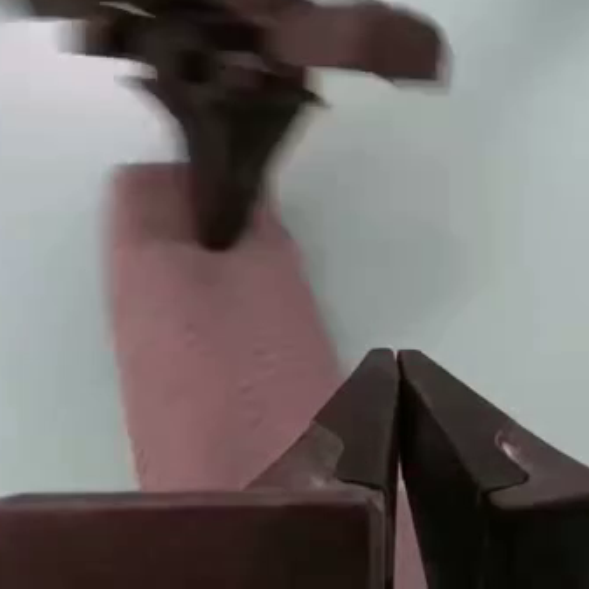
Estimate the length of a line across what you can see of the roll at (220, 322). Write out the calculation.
Physical size ~ 8.8 cm
Endpoints: (113, 339), (317, 308)
Apparent size = sqrt((317 - 113)**2 + (339 - 308)**2) = 206 px
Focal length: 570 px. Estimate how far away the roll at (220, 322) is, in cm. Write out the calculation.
Distance = focal length * physical size / apparent size = 570 * 8.8 / 206 = 24.3 cm
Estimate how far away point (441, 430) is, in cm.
7.3
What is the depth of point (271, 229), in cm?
27.3
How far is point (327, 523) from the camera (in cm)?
3.5
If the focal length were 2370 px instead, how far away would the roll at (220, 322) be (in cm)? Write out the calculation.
Distance = focal length * physical size / apparent size = 2370 * 8.8 / 206 = 101.2 cm
